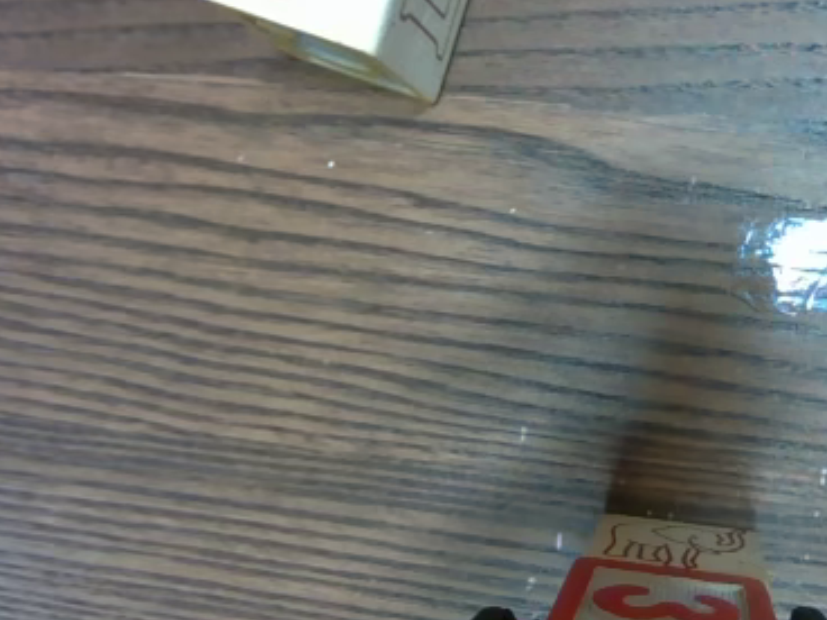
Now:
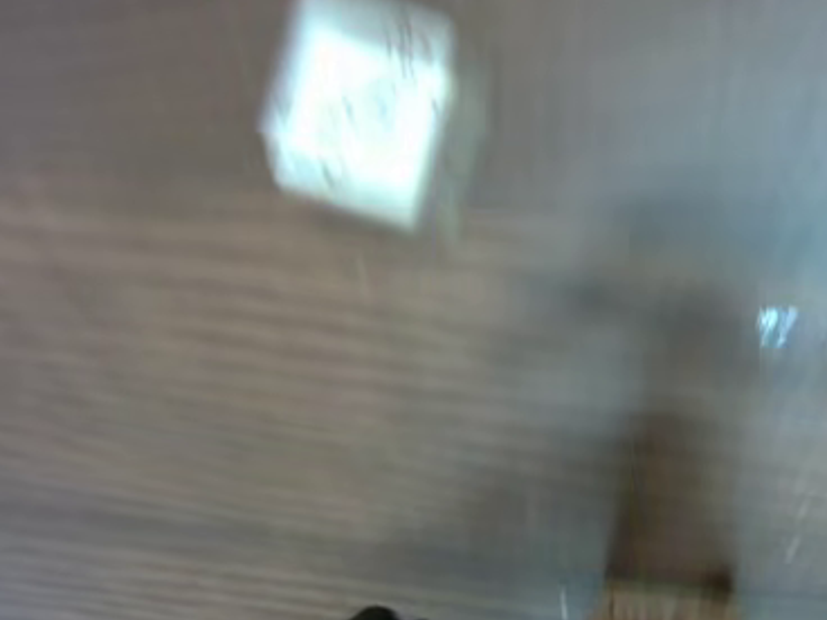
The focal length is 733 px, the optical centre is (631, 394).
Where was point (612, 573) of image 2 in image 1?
[613, 495]
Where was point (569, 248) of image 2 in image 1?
[568, 107]
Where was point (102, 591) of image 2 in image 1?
[33, 509]
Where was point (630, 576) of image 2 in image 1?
[636, 509]
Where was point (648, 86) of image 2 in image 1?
out of view
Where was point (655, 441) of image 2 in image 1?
[666, 340]
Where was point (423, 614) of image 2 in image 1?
[396, 539]
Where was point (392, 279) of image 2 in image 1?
[358, 145]
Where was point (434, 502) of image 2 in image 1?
[408, 409]
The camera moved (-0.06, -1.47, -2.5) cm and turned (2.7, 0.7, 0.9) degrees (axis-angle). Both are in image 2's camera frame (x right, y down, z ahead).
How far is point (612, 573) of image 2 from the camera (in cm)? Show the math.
Same point in image 1: (613, 495)
Lens distortion: small
Without the rotation = (613, 495) rotated by (-2.7, -0.7, -0.9) degrees = (606, 531)
Disparity in y = 531 − 573 = -42 px
Pixels from centre = 531 − 394 = 137 px
Depth = (focal length × move down − pixels from centre × move ahead) / disparity = (733 × (-1.47) − 137 × (-2.5)) / (-42) = (-1077.51 − (-342.5)) / (-42) = -735.01 / (-42) = 17.5 cm
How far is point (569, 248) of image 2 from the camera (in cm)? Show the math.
Same point in image 1: (568, 107)
Lens distortion: small
Without the rotation = (568, 107) rotated by (-2.7, -0.7, -0.9) degrees = (556, 147)
Disparity in y = 147 − 248 = -101 px
Pixels from centre = 147 − 394 = -247 px
Depth = (focal length × move down − pixels from centre × move ahead) / disparity = (733 × (-1.47) − (-247) × (-2.5)) / (-101) = (-1077.51 − 617.5) / (-101) = -1695.01 / (-101) = 16.8 cm
